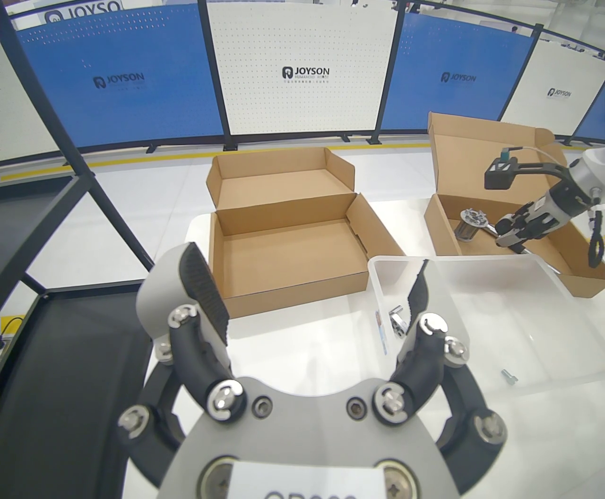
> Taking the spot at 170,111 as the closer one, how much farther is the spot at 382,138?
A: 16.2 inches
B: 23.8 inches
B: 23.8 inches
> Is distance camera to the spot at 495,345 smaller than 9 inches?
A: No
B: Yes
A: No
> Give me the depth of the spot at 522,296.
A: 8.3 inches
B: 15.1 inches
B: 15.1 inches
> Is it the spot at 333,93 or the spot at 504,470 that's farther from the camera?
A: the spot at 333,93
B: the spot at 504,470
A: the spot at 333,93
> Can you tell how far the spot at 488,265 is from the camera?
A: 14.7 inches
B: 7.1 inches
A: 14.7 inches
> What's the distance between the spot at 495,345 and the spot at 170,111?
A: 50.5 inches
B: 90.6 inches
B: 90.6 inches
